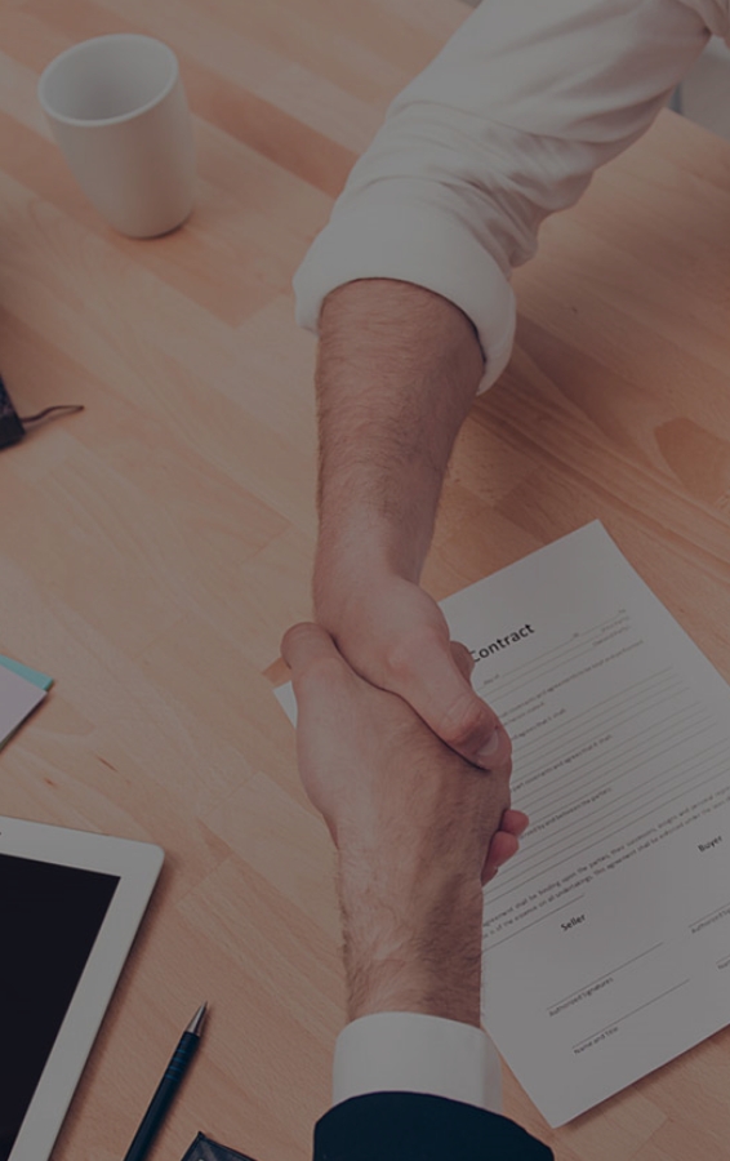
What's the straight distance from the white ceramic mug at <123, 130> over to the white shirt cuff at <413, 263>? In metres, please. Return JSON.
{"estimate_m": 0.187}
Give me the longest visible dimension of the white ceramic mug. In metres, please. Return JSON.
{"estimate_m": 0.115}
Check whether the width of the white shirt cuff at <413, 263> is under 0.082 m. Return JSON.
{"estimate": false}
How wide is the white ceramic mug from the gripper's point of view? In metres, please. Return JSON.
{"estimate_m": 0.075}
